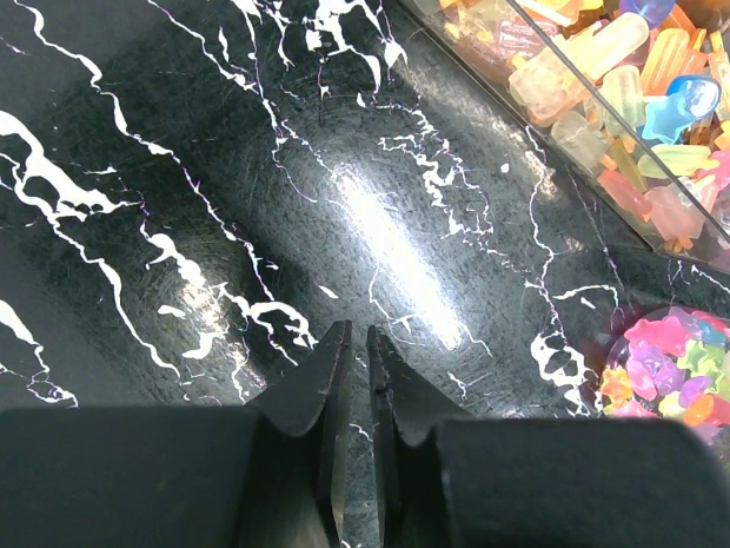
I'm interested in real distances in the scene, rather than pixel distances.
From the spot at [657, 131] to the spot at [667, 28] it is 0.043 metres.
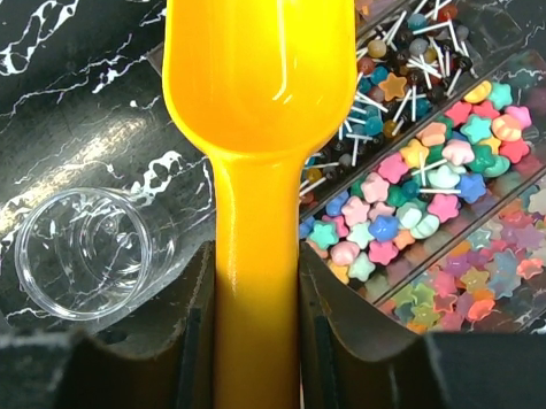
From the spot at [202, 39] to the spot at [370, 390] it is 0.124 metres.
